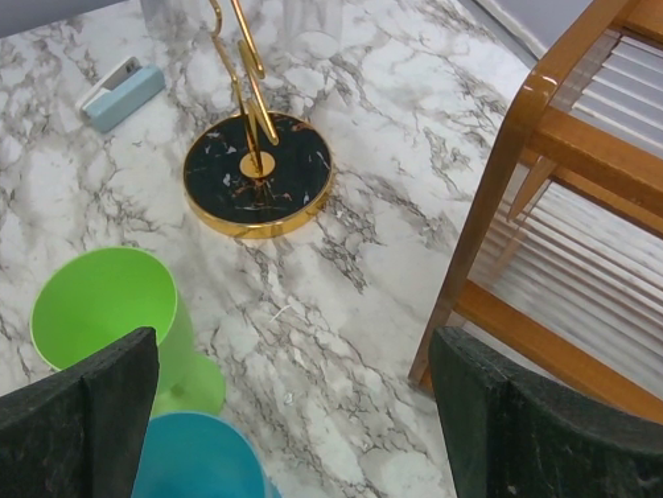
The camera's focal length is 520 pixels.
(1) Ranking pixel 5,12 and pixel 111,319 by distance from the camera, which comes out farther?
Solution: pixel 5,12
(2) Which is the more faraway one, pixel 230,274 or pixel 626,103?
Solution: pixel 230,274
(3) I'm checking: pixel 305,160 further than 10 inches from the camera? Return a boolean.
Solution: true
